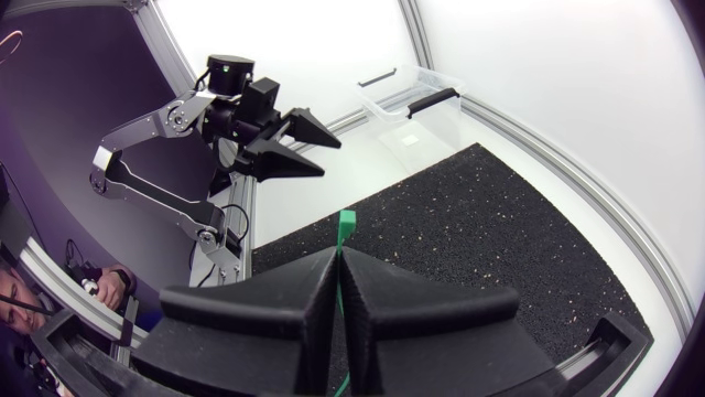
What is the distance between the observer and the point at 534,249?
0.301m

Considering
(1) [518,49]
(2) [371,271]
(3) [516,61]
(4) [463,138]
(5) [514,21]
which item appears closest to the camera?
(2) [371,271]

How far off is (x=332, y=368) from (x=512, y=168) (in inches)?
20.08

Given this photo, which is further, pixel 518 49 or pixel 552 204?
pixel 518 49

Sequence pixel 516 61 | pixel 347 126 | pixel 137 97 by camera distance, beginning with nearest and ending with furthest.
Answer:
pixel 516 61
pixel 347 126
pixel 137 97

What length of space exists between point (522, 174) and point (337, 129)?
1.892ft

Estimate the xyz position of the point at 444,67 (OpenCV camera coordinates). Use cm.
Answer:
(33.3, -38.5, 70.3)

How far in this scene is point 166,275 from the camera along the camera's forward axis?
1.338 m

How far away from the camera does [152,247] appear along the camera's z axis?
4.311ft

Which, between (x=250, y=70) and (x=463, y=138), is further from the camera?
(x=463, y=138)

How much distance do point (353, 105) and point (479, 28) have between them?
483 millimetres

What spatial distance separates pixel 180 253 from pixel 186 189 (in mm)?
629

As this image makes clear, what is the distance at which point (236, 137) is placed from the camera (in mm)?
324

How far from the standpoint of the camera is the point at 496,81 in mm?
505

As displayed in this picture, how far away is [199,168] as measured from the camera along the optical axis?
222.5 centimetres

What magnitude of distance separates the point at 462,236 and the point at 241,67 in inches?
16.71

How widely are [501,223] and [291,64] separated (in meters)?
0.690

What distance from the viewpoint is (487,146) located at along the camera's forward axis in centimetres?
52.3

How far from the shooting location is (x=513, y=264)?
30.4cm

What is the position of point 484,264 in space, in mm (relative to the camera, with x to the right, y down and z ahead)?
(219, 120, 328)

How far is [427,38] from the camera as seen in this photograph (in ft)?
2.261

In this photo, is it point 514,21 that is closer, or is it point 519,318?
point 519,318

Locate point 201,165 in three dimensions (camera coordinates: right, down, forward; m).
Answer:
(-1.432, -0.204, 2.254)
